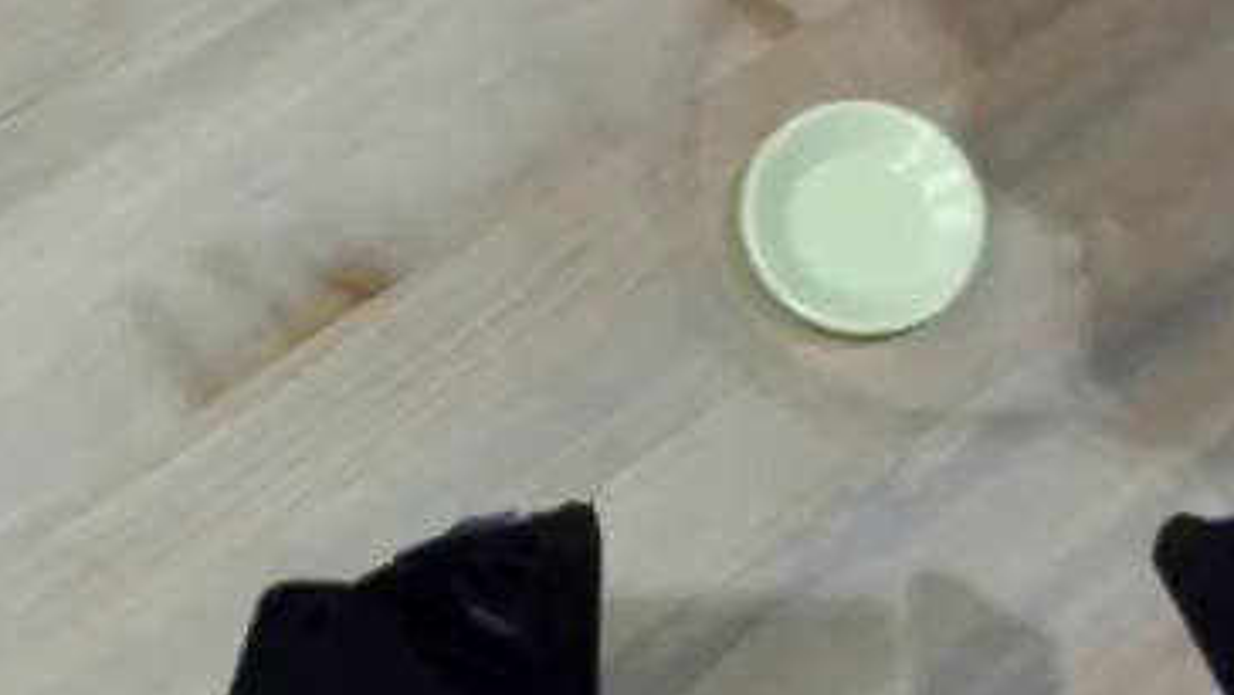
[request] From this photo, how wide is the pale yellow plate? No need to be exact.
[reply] Looks like 8 centimetres.
